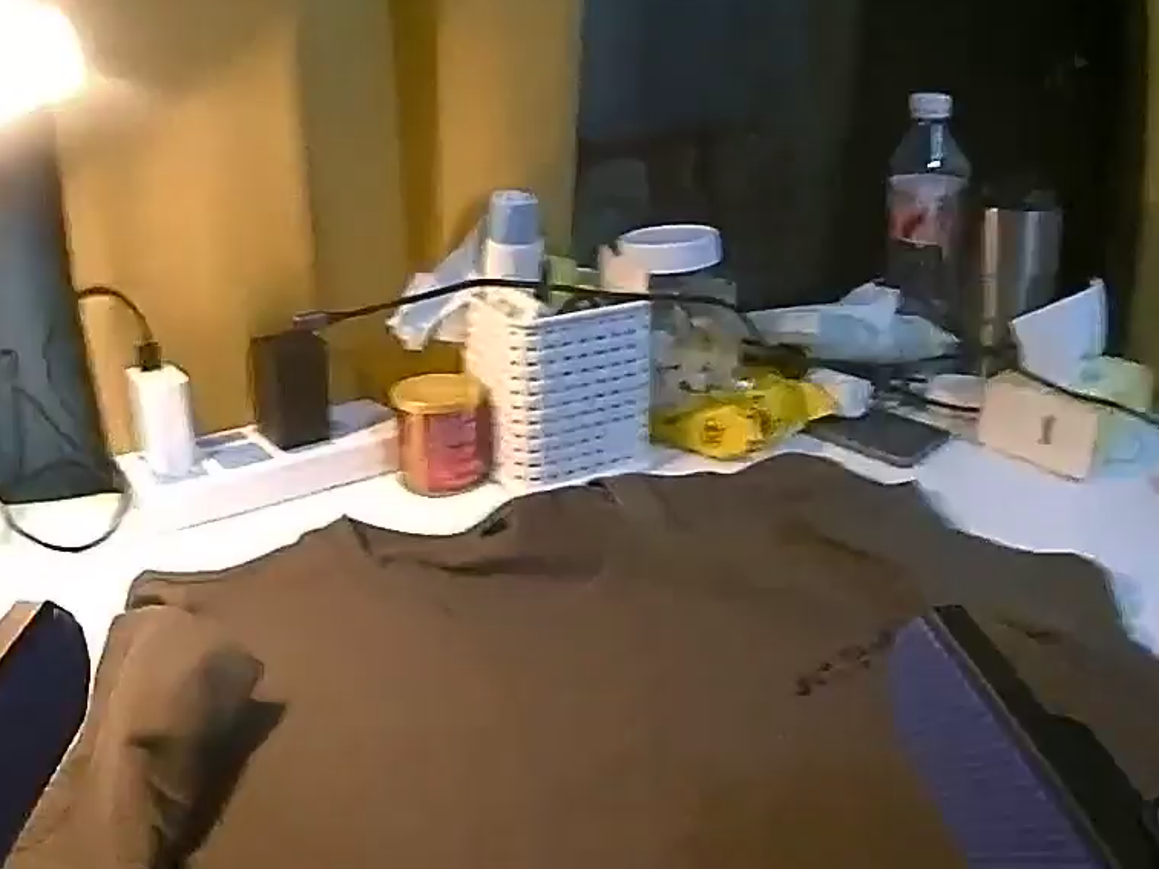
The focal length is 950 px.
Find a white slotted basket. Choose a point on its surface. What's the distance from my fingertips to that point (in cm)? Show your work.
Where the fingertips would meet: pixel (493, 585), depth ≈ 13.1 cm
White slotted basket: pixel (564, 376), depth ≈ 55.0 cm
Ahead = object depth - fingertip depth = 55.0 - 13.1 = 41.9 cm
Right of the fingertips ≈ 4.1 cm
Down from the fingertips ≈ -1.4 cm
Straight-line distance = √(ahead² + right² + down²) = √(41.9² + 4.1² + (-1.4)²) = 42.1 cm
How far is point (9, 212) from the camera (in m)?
0.495
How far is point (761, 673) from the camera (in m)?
0.391
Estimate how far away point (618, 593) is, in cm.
45.6
